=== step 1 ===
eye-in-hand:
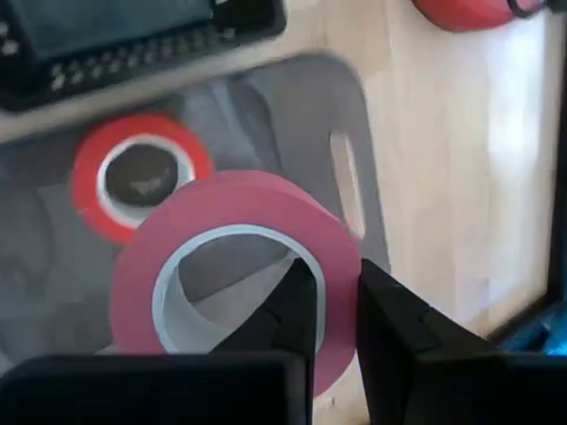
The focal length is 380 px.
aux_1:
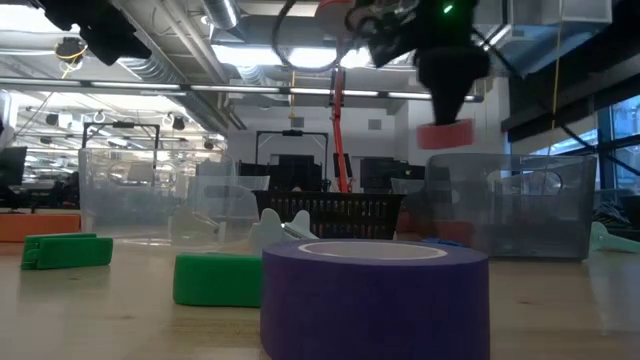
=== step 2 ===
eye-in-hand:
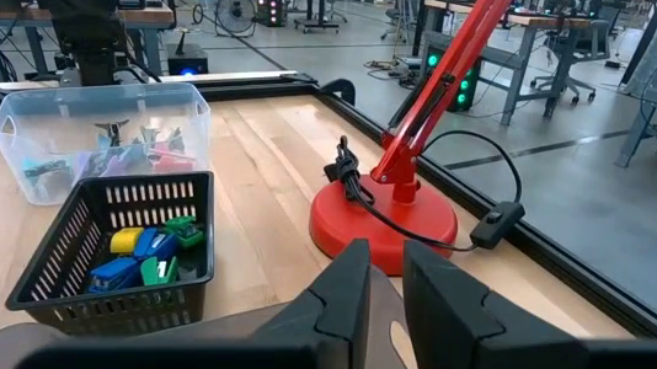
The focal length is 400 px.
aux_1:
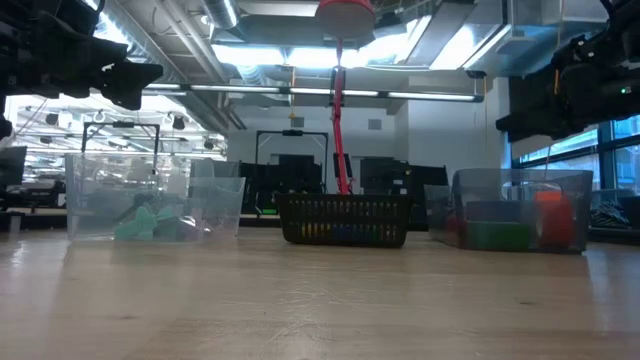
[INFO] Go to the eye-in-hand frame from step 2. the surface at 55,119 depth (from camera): 498 millimeters
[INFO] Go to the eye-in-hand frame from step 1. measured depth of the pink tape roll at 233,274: 249 millimeters
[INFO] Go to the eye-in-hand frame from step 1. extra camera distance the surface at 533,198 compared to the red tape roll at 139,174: 175 millimeters
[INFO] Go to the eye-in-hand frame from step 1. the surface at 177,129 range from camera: 180 millimeters
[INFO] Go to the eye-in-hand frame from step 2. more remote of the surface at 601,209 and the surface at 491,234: the surface at 601,209
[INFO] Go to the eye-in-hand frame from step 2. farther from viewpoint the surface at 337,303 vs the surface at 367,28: the surface at 367,28
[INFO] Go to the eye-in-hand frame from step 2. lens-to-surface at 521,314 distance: 64 millimeters
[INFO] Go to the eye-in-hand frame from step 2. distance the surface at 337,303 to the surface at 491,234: 345 millimeters
